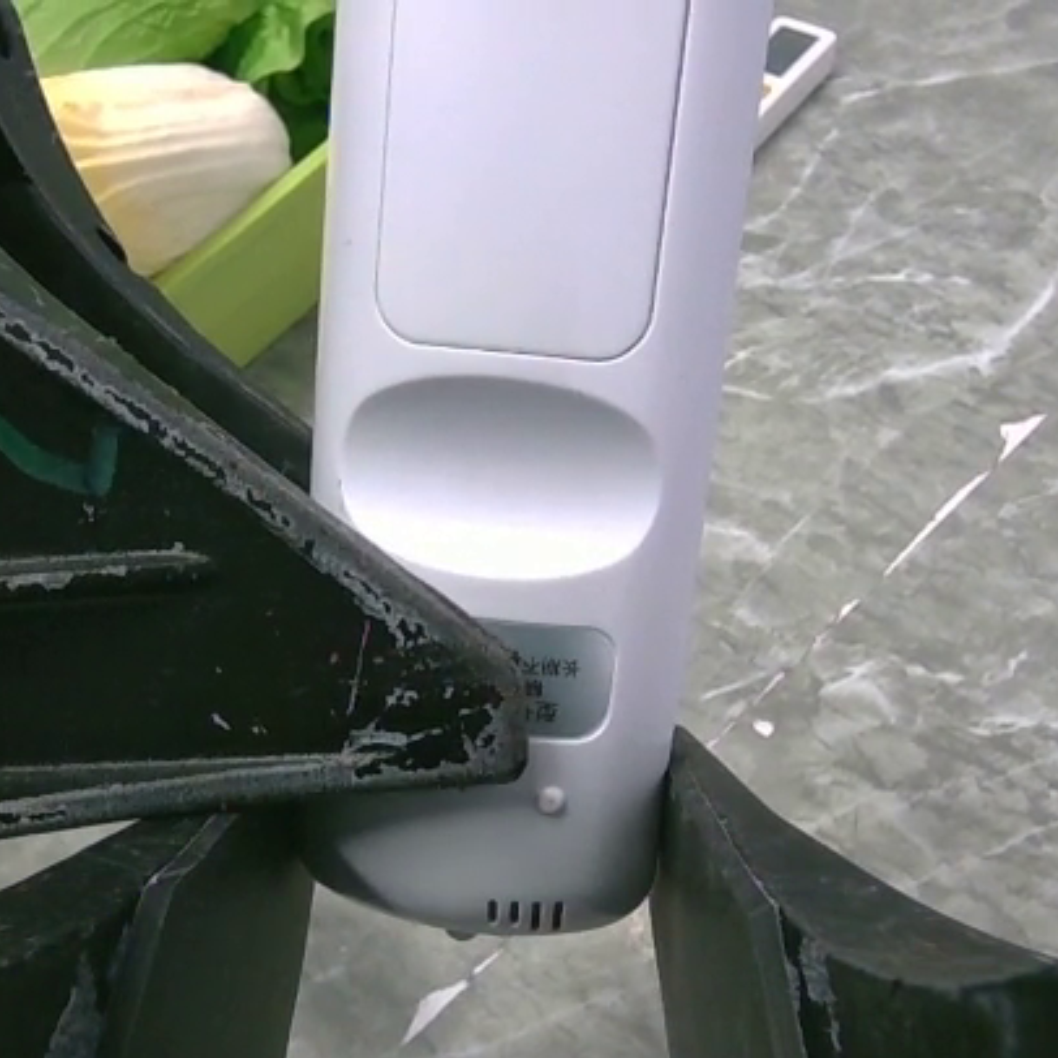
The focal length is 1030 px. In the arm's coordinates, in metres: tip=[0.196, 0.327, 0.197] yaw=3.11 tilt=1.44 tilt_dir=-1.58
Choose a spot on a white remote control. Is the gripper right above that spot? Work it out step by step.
White remote control: at (535, 228)
Spot straight below the gripper: (480, 746)
Gap right in the image ≈ 0.018 m
Gap up in the image ≈ 0.023 m
Image right, in the arm's axes = (cos(yaw), sin(yaw)) = (cos(3.11), sin(3.11)) = (-1.000, 0.032)
Image up, in the arm's axes = (-sin(yaw), cos(yaw)) = (-0.032, -1.000)
Move = gap right × image right + gap up × image up = 0.018 × (-1.000, 0.032) + 0.023 × (-0.032, -1.000) = (-0.019, -0.022) m
Goal = tip + move = (0.196, 0.327) + (-0.019, -0.022) = (0.177, 0.305) m
Length of the move = √((-0.019)² + (-0.022)²) = 0.029 m
Lined up (within 0.02 m)? 0.029 ≥ 0.02, so no
